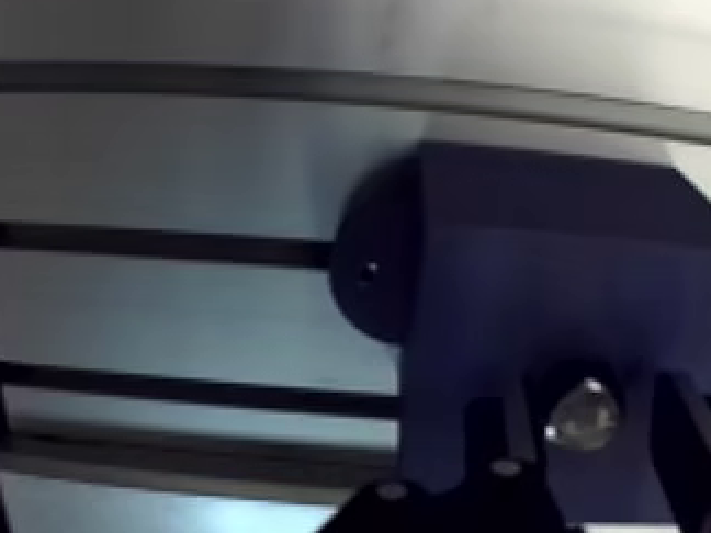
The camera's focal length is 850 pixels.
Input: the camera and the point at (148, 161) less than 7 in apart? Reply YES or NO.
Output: NO.
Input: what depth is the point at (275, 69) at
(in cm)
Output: 23.1 cm.
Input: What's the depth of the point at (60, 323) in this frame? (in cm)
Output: 26.0 cm.
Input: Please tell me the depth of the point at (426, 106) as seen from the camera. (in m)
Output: 0.231 m.
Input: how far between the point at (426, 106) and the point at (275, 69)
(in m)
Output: 0.044 m.
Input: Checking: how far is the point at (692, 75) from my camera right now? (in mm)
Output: 219 mm.
